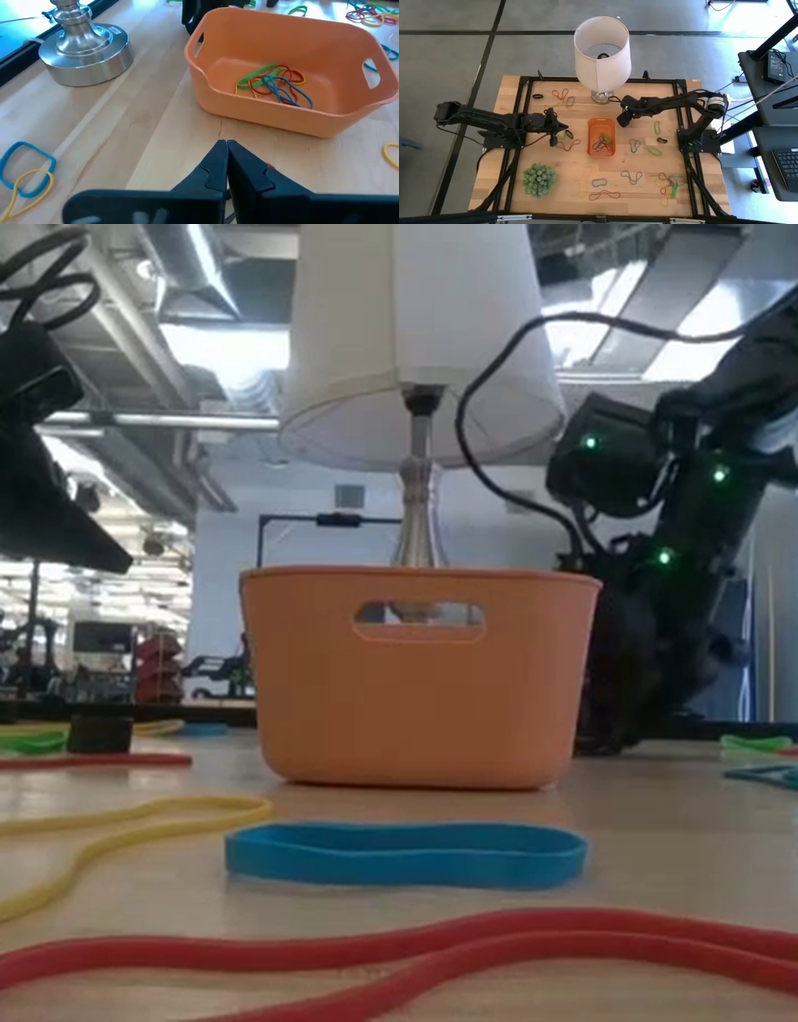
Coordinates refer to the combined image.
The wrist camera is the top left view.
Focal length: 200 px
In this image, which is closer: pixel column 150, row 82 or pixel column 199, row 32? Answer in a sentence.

Between pixel column 150, row 82 and pixel column 199, row 32, the one closer to the camera is pixel column 199, row 32.

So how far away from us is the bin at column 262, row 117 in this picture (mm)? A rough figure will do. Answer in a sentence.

From where the picture was taken, the bin at column 262, row 117 is about 225 millimeters away.

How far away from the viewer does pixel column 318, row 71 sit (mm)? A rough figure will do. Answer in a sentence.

The range from the camera to pixel column 318, row 71 is 297 millimeters.

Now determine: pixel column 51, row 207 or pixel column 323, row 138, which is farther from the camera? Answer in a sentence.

Between pixel column 51, row 207 and pixel column 323, row 138, the one lying at greater depth is pixel column 323, row 138.

